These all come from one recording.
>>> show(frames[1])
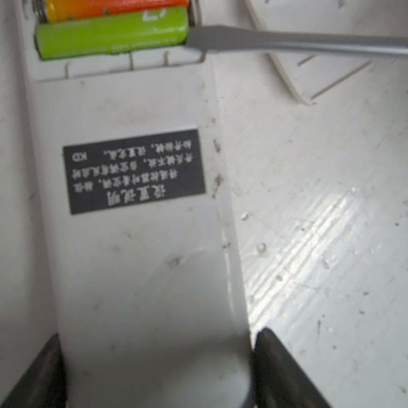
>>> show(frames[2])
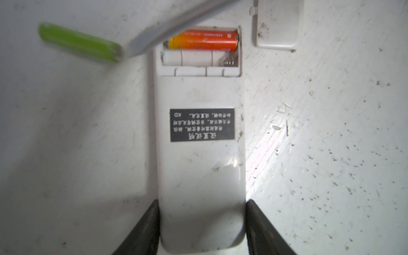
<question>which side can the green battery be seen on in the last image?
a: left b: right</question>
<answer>a</answer>
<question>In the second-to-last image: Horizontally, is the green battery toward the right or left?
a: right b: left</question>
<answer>b</answer>
